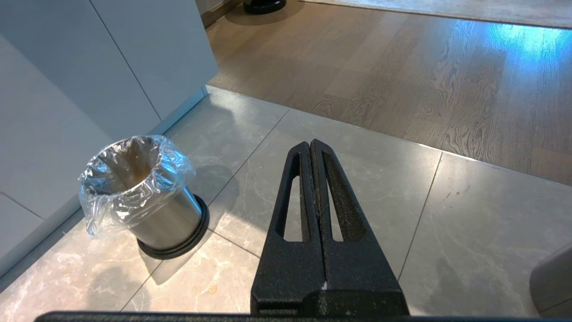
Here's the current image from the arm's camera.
| max dimension of the trash bin at column 143, row 197 (mm) | 346 |
